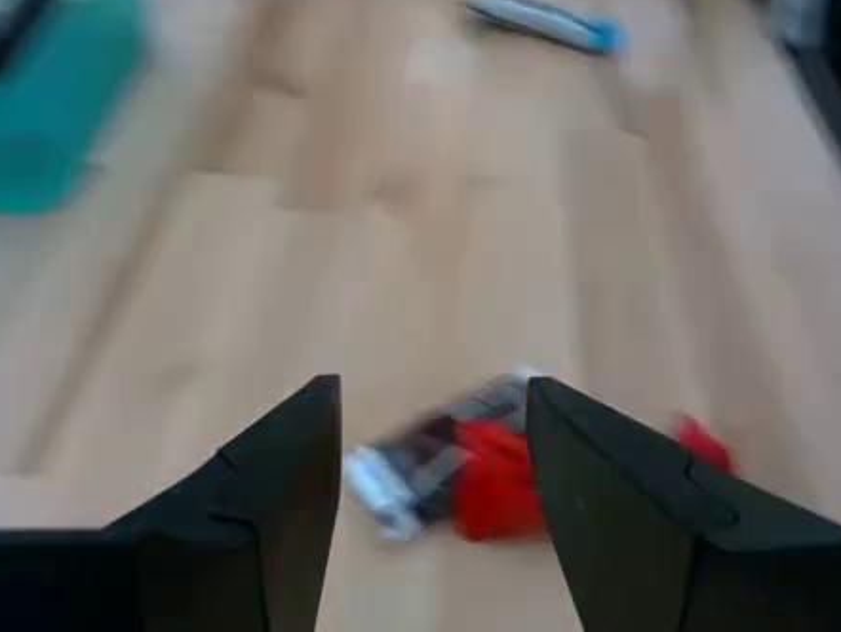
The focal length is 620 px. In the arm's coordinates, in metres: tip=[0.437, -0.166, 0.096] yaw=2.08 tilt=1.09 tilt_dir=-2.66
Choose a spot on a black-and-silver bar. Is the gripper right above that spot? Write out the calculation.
Black-and-silver bar: pixel (404, 465)
Where the gripper would land: (400, 579)
Error right in the image ≈ 0.001 m
Error up in the image ≈ 0.031 m
Image right, in the arm's axes = (cos(yaw), sin(yaw)) = (cos(2.08), sin(2.08)) = (-0.487, 0.873)
Image up, in the arm's axes = (-sin(yaw), cos(yaw)) = (-0.873, -0.487)
Move = error right · image right + error up · image up = 0.001 · (-0.487, 0.873) + 0.031 · (-0.873, -0.487) = (-0.028, -0.014) m
Target = tip + move = (0.437, -0.166) + (-0.028, -0.014) = (0.409, -0.180) m
Distance to move = √((-0.028)² + (-0.014)²) = 0.031 m
Lined up (within 0.02 m)? 0.031 ≥ 0.02, so no
